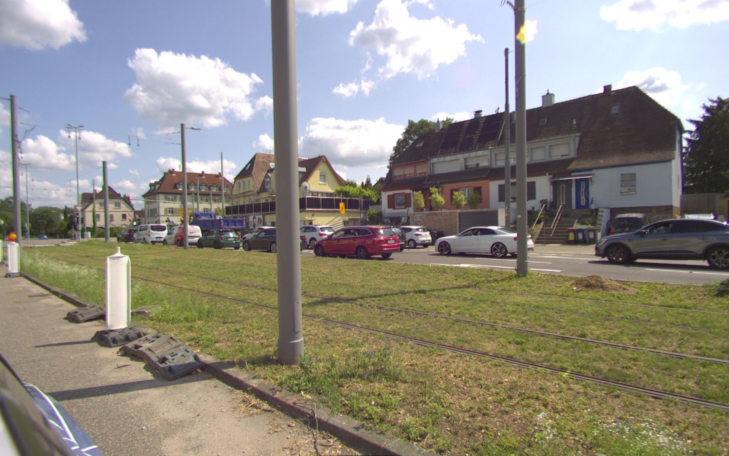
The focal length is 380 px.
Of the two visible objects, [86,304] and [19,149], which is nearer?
[86,304]

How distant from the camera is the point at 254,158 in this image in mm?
59078

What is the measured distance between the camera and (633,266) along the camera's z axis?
1239cm

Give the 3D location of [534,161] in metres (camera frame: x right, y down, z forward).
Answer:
(13.49, -4.87, 29.09)

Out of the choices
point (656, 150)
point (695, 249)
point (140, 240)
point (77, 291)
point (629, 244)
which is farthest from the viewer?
point (140, 240)

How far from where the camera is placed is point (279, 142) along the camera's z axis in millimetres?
4227

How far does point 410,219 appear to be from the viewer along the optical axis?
1199 inches

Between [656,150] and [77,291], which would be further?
[656,150]

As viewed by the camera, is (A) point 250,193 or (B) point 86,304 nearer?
(B) point 86,304

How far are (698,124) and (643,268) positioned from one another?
6127 centimetres

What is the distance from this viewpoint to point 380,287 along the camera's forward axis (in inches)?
400

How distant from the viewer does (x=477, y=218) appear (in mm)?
25939

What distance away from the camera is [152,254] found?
82.4 ft

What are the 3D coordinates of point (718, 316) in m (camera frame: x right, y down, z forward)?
(6.06, 1.47, 6.37)

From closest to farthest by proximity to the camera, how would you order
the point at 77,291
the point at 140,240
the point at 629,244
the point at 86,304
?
the point at 86,304 < the point at 77,291 < the point at 629,244 < the point at 140,240

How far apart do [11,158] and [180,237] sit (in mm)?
12055

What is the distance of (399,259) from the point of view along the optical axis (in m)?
17.1

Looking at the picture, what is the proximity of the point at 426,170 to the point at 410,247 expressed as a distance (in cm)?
1329

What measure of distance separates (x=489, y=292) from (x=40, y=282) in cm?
1295

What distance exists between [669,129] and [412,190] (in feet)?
60.7

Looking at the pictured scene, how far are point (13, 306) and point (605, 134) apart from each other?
1262 inches

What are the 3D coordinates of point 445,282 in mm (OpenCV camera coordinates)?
(2396, 1519, 10523)

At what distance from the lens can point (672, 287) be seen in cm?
837
